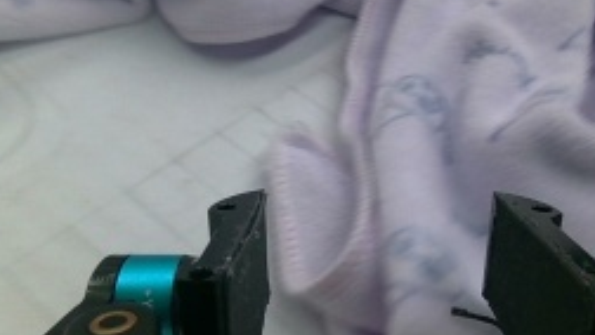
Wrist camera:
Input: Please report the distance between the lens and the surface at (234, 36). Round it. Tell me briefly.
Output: 21 centimetres from the camera.
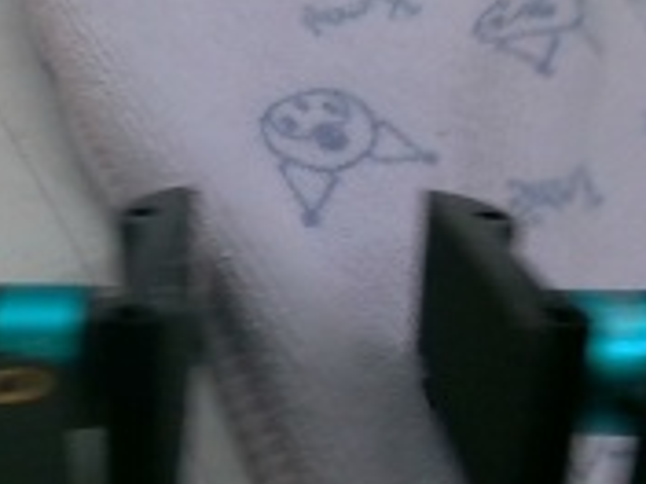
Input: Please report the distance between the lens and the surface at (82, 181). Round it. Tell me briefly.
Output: 11 centimetres from the camera.
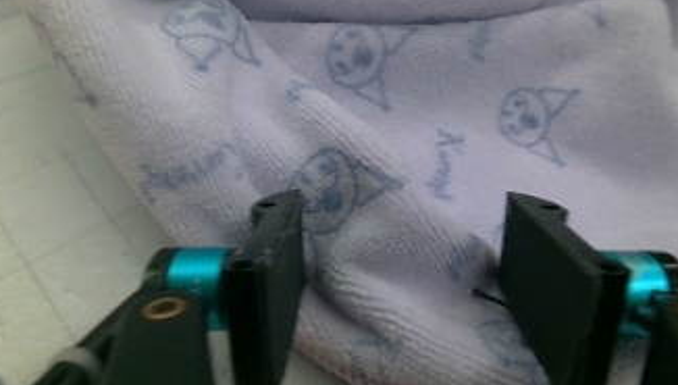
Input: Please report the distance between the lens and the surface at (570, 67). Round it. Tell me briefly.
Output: 15 centimetres from the camera.
